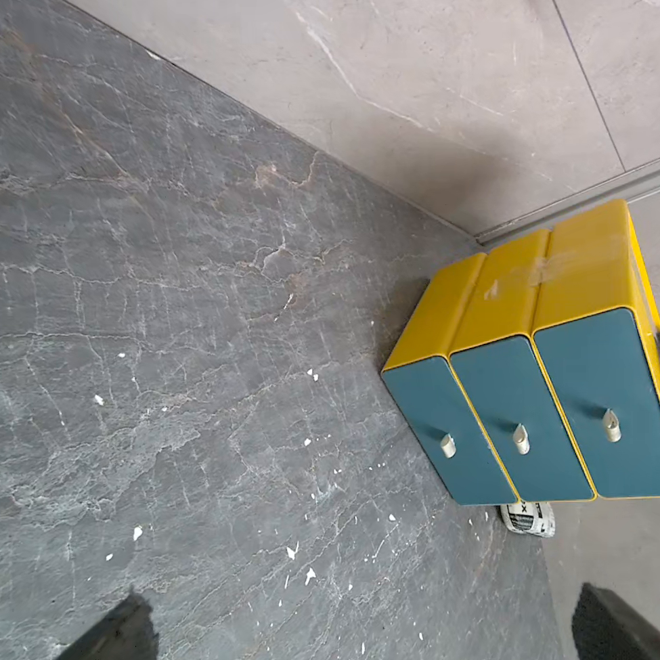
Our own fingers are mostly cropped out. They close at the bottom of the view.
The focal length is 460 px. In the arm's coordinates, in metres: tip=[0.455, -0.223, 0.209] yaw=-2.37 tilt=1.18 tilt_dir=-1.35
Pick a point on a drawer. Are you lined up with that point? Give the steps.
Drawer: pixel (564, 295)
Spot straight below the gripper: (38, 610)
Gap right in the picture ≈ 0.259 m
Gap up in the picture ≈ 0.211 m
Picture right, in the arm's axes = (cos(yaw), sin(yaw)) = (cos(-2.37), sin(-2.37)) = (-0.717, -0.697)
Picture up, in the arm's axes = (-sin(yaw), cos(yaw)) = (0.697, -0.717)
Move = gap right × picture right + gap up × picture up = 0.259 × (-0.717, -0.697) + 0.211 × (0.697, -0.717) = (-0.039, -0.332) m
New position = tip + move = (0.455, -0.223) + (-0.039, -0.332) = (0.416, -0.555) m
Length of the move = √((-0.039)² + (-0.332)²) = 0.334 m
Lined up (within 0.02 m)? 0.334 ≥ 0.02, so no
